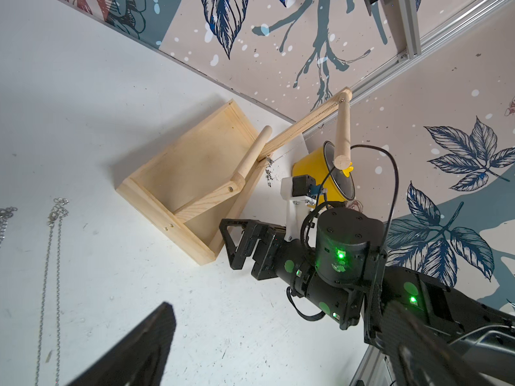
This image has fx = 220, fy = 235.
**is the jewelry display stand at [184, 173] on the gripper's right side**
Nope

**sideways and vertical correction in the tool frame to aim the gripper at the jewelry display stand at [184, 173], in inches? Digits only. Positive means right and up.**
[-6.1, -2.1]

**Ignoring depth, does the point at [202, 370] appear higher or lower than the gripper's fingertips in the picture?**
Lower

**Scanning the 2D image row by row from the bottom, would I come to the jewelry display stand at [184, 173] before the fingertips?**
Nope

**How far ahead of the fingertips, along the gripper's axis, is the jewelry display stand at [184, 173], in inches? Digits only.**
10.7

